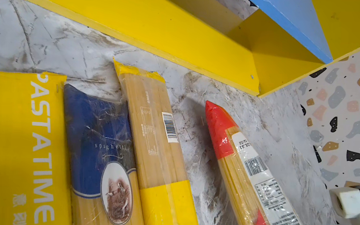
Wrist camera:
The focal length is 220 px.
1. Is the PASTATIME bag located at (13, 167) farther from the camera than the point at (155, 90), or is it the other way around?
The point at (155, 90).
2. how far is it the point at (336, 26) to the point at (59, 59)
Approximately 49.2cm.
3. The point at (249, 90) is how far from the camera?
Approximately 52.5cm.
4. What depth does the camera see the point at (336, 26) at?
Approximately 48.5cm.
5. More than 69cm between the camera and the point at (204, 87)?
No.
